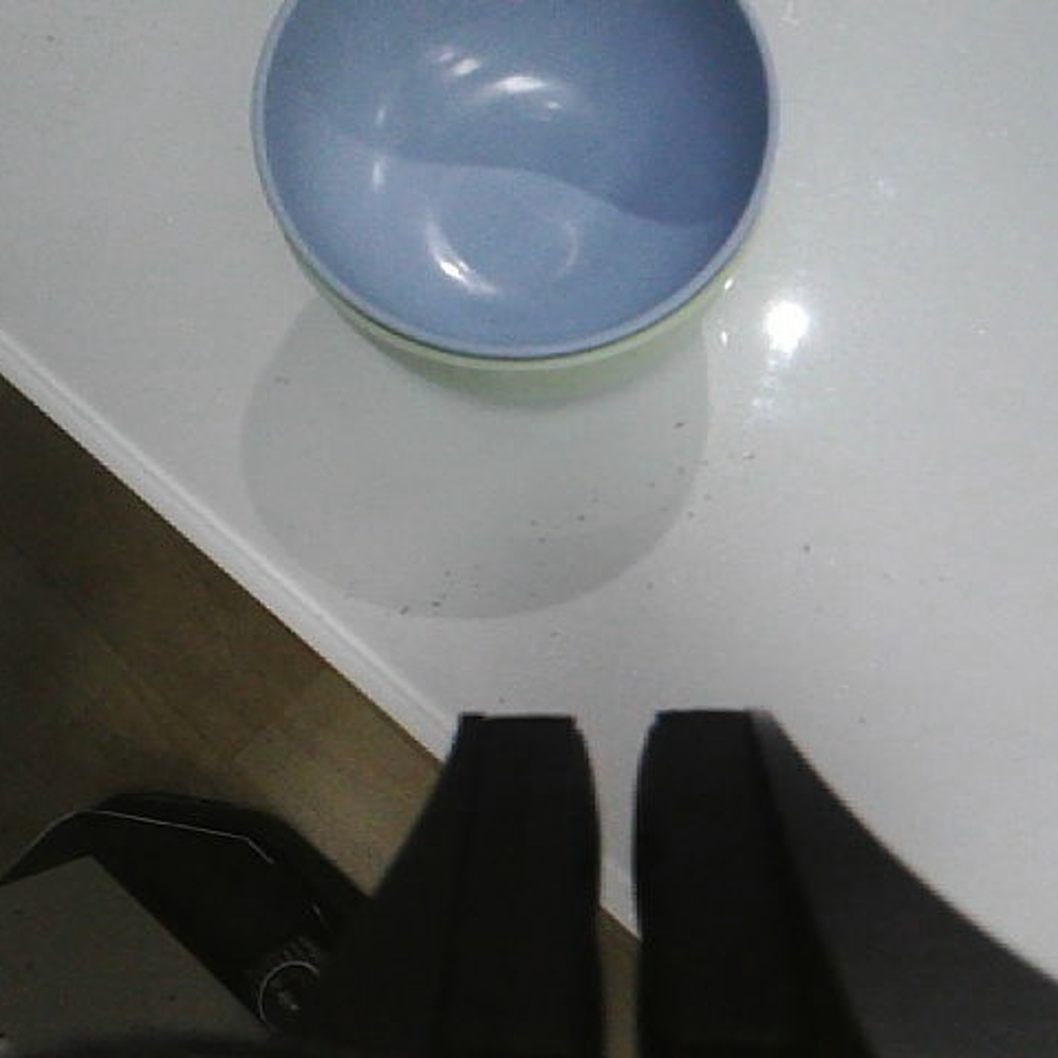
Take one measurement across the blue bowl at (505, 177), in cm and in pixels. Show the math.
True size: about 12.9 cm
Opposite edges: (263, 180), (763, 180)
Size in pixels = 763 - 263 = 500 px
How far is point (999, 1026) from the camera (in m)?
0.069
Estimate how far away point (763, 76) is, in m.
0.290
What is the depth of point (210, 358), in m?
0.341
